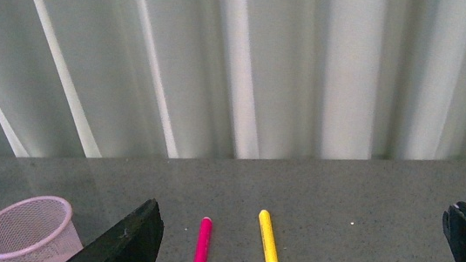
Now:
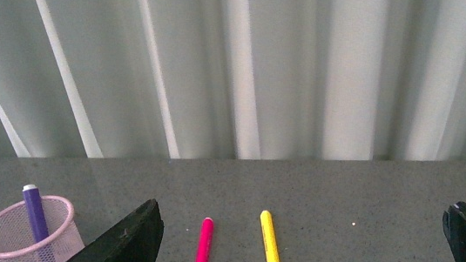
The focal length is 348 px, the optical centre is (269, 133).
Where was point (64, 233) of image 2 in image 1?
[62, 234]
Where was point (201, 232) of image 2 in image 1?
[200, 232]
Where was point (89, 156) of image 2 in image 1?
[87, 156]
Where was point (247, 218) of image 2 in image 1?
[246, 218]
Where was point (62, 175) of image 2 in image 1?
[60, 175]
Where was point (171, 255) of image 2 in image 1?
[169, 255]
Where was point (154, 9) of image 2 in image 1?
[152, 8]
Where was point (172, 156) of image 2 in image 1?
[170, 155]
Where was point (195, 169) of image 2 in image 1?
[194, 168]
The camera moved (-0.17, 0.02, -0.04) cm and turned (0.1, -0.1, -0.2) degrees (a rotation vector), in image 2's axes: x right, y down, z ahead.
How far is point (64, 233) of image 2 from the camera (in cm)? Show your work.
Match in image 1: (62, 234)
Lens distortion: small
With the camera's turn undone = (62, 234) rotated by (-0.1, 0.1, 0.2) degrees = (62, 234)
Parallax in x = 62 - 64 = -2 px, too small to triangulate
Depth ≈ 36.5 cm
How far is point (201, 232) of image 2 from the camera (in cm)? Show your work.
Match in image 1: (200, 232)
Lens distortion: small
With the camera's turn undone = (200, 232) rotated by (-0.1, 0.1, 0.2) degrees = (200, 232)
Parallax in x = 200 - 201 = -1 px, too small to triangulate
Depth ≈ 47.2 cm
